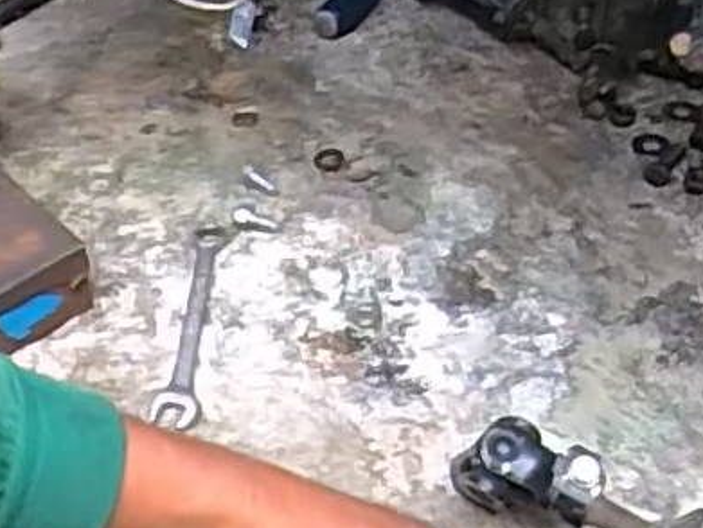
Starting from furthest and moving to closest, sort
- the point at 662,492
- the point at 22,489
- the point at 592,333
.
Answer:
1. the point at 592,333
2. the point at 662,492
3. the point at 22,489

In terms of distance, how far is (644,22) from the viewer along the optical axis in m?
0.941

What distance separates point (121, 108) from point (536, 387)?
1.367 ft

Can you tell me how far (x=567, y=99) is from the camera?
85.4 centimetres

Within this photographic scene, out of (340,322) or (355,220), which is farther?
(355,220)

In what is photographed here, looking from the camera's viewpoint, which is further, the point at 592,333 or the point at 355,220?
the point at 355,220

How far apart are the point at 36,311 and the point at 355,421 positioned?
206 mm

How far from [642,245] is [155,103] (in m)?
0.393

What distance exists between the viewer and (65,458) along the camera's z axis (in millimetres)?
359

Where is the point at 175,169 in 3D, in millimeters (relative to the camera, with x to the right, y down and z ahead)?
(-131, -70, 791)

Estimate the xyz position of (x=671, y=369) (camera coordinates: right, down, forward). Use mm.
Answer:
(192, 63, 643)

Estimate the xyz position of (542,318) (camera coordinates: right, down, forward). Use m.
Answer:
(0.120, 0.035, 0.675)

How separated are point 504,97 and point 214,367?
0.360 metres

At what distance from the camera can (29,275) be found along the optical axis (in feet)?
2.071

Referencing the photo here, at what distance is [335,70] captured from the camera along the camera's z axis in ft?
2.832

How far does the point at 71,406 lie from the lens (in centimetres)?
36.7

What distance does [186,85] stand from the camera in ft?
2.843

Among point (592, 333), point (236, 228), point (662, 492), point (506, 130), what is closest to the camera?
point (662, 492)

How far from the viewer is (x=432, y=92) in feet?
2.828

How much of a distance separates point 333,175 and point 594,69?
24.2 cm

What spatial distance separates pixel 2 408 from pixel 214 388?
28.7cm

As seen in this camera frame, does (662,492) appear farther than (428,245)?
No

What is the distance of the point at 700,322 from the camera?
670 mm
